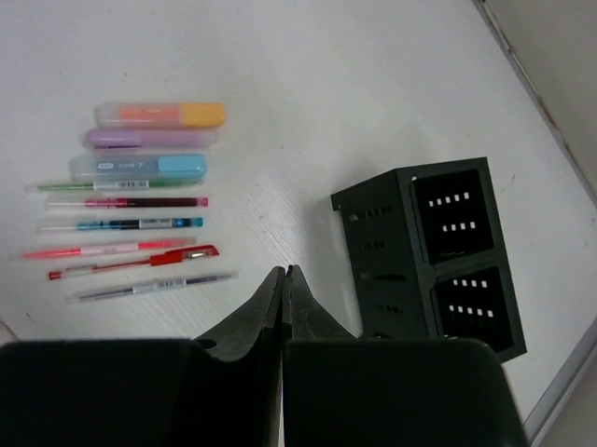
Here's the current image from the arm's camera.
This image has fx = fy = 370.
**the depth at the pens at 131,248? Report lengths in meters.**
0.344 meters

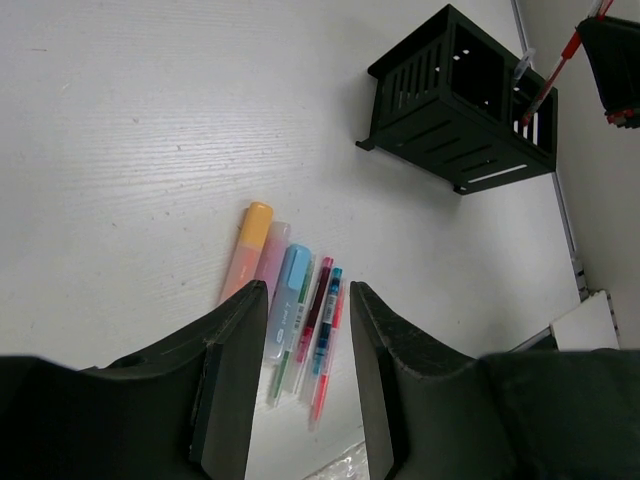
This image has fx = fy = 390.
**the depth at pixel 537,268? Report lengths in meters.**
0.619 meters

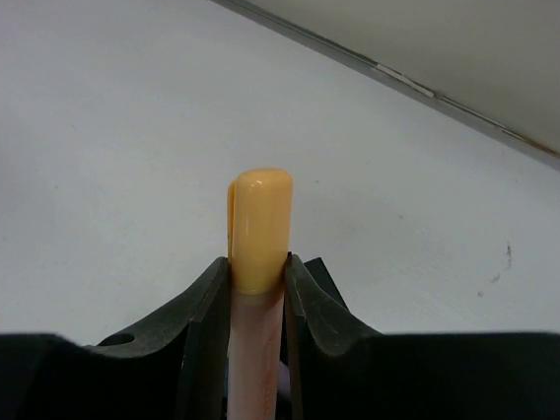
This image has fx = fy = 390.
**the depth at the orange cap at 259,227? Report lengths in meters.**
0.129 meters

